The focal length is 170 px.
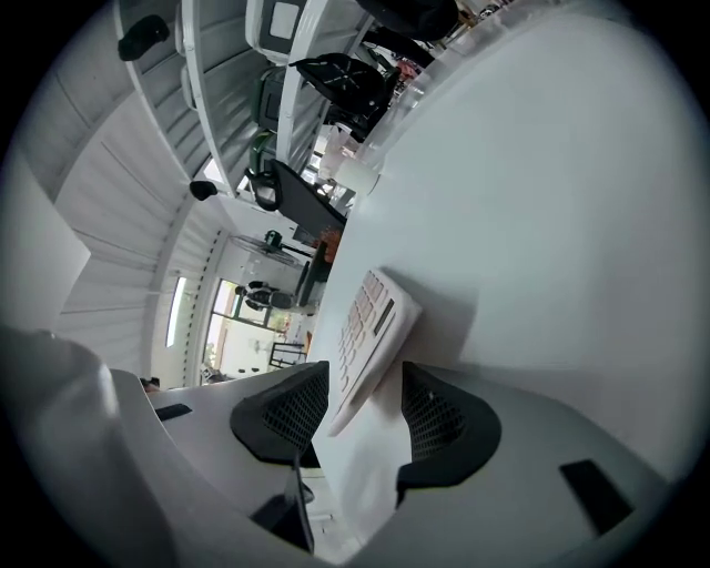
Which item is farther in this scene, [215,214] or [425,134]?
[215,214]

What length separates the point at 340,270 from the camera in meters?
0.375

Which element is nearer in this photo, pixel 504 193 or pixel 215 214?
pixel 504 193

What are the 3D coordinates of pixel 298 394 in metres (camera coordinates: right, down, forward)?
(-0.029, 0.052, 0.068)

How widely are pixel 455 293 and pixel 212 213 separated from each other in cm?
423.0

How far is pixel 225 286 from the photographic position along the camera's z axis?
3.447 meters

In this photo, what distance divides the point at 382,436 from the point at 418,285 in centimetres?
13.6

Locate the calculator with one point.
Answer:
(366, 327)

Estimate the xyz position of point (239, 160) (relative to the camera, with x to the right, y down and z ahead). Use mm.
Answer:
(-852, -867, 863)

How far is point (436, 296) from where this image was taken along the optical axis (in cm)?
12.0

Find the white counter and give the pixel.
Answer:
(555, 200)

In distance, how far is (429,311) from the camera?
12.2cm

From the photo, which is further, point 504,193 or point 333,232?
point 333,232

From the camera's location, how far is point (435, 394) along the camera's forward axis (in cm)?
6.2

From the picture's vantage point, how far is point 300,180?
0.572 m

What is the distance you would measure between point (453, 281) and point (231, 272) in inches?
181.37

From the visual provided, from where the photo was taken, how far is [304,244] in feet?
13.251

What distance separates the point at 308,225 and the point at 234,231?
158.34 inches

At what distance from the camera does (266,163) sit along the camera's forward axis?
76.9cm
